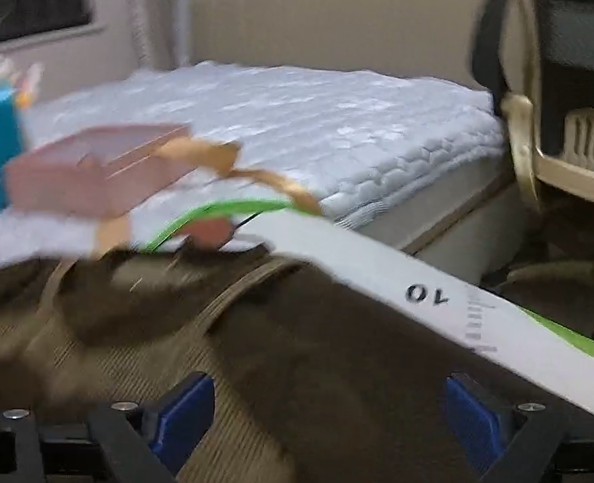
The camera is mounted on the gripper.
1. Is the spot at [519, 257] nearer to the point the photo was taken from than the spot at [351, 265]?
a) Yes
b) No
b)
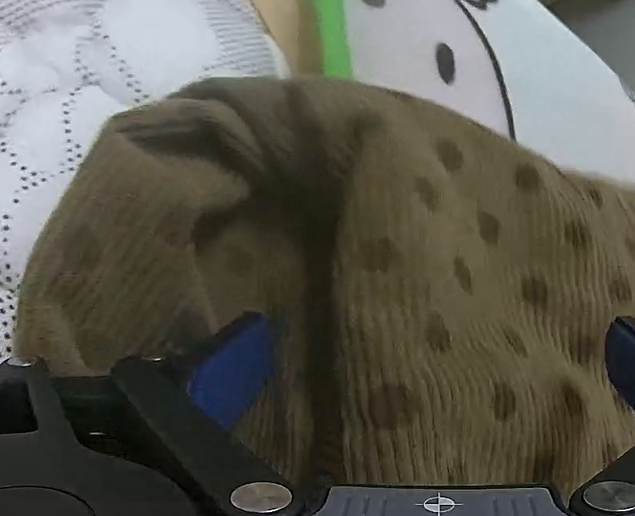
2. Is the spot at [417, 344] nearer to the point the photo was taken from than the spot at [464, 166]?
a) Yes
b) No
a)
